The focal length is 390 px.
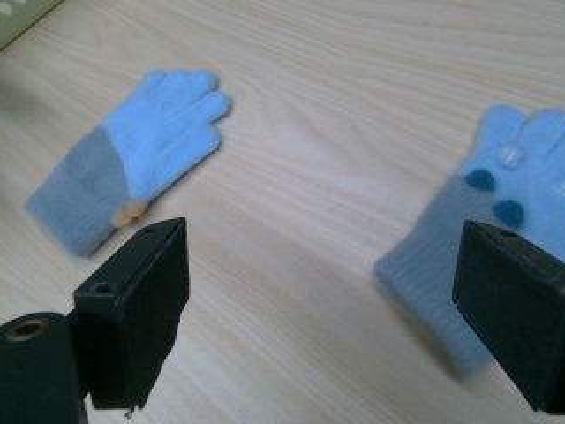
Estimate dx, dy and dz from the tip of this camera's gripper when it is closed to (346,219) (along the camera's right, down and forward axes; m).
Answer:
(0.023, -0.003, 0.080)

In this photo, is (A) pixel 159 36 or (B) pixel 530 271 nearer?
(B) pixel 530 271

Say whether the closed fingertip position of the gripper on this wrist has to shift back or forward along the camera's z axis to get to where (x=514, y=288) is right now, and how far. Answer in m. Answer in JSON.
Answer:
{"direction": "back", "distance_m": 0.038}

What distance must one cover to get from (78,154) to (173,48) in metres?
0.108

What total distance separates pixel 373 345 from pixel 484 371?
0.044 metres

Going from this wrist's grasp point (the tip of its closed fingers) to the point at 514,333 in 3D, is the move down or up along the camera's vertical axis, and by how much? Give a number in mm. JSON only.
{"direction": "down", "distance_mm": 17}

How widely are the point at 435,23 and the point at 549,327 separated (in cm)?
22.3

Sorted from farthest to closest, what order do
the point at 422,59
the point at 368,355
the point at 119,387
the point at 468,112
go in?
the point at 422,59
the point at 468,112
the point at 368,355
the point at 119,387

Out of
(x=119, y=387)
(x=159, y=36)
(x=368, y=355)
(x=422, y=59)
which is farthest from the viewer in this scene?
(x=159, y=36)

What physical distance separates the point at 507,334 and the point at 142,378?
0.072 m

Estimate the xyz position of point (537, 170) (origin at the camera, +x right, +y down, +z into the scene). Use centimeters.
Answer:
(11.5, -1.9, 17.1)

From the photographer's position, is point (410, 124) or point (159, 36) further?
point (159, 36)

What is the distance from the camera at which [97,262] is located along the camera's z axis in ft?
0.699

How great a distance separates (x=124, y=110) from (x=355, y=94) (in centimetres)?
14.6

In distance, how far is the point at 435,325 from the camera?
15.0 cm

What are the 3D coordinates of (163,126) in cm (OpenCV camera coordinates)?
(-7.3, -5.2, 23.4)

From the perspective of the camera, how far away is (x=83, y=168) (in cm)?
22.5

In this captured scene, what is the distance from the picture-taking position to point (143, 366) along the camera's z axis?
0.232ft

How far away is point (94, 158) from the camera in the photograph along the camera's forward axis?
228 millimetres

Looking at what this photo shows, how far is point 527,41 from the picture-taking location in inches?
8.46

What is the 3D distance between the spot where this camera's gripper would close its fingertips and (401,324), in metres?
0.080

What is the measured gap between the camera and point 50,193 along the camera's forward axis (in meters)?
0.219

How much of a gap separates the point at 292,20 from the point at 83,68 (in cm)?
16.3

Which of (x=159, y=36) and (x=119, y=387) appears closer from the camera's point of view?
(x=119, y=387)

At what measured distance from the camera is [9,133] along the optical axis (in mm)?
279

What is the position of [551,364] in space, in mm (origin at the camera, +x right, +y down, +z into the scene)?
(46, 26, 65)

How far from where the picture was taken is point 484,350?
0.143 metres
